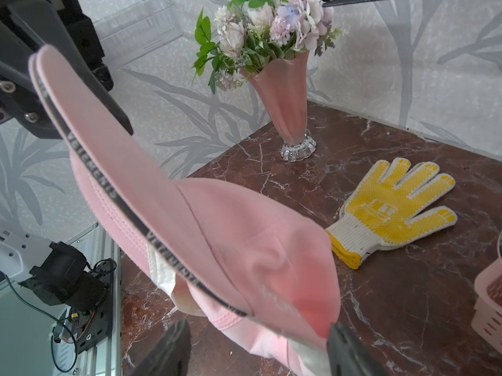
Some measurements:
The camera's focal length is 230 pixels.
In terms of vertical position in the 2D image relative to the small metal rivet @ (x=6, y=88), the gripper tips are further down.
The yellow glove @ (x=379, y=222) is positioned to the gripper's right.
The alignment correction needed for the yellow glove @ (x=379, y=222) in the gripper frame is 8 in right and 4 in down.
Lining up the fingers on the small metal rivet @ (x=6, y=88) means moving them 6 in left and 3 in up.
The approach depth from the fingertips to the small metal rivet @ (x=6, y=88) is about 3 in.
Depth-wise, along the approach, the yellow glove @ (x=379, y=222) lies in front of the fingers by 10 in.
